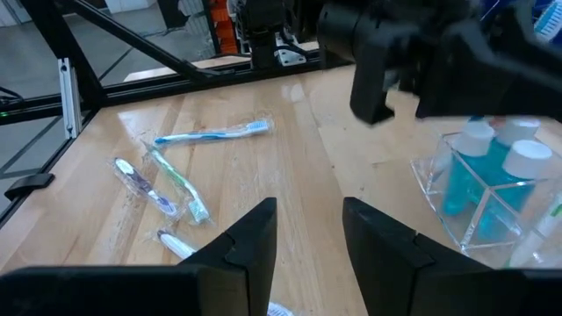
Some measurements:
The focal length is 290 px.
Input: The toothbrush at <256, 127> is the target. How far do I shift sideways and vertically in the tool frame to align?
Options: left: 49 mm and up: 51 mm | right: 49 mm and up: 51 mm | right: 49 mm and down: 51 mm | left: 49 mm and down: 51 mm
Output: left: 49 mm and down: 51 mm
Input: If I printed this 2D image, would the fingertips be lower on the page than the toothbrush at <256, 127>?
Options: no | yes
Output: yes
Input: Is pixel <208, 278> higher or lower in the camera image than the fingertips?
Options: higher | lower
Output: lower
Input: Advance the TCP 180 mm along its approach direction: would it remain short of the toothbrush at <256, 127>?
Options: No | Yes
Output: Yes
